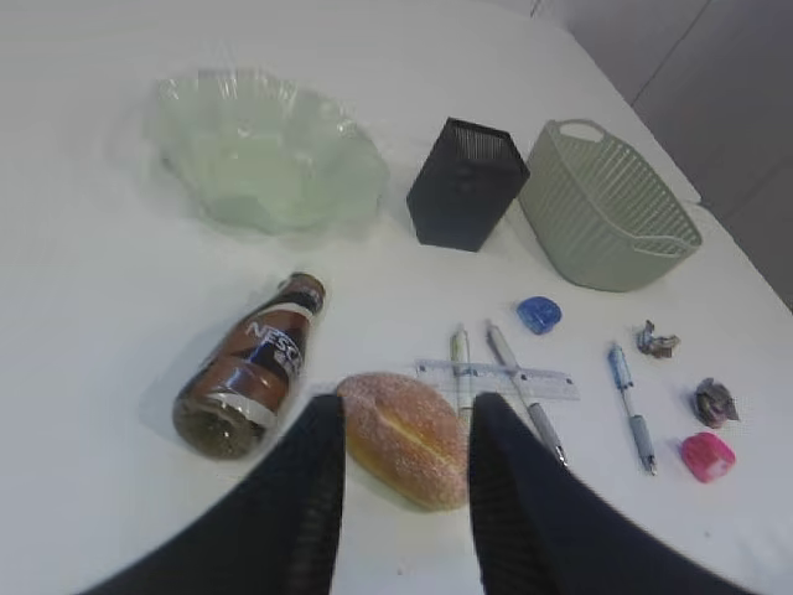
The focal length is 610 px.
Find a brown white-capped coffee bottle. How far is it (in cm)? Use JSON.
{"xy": [227, 408], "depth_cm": 35.6}
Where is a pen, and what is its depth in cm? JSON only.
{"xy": [617, 362], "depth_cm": 60.8}
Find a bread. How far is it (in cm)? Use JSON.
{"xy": [405, 436], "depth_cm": 38.9}
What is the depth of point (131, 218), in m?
0.497
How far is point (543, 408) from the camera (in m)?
0.539
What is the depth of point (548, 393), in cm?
54.7
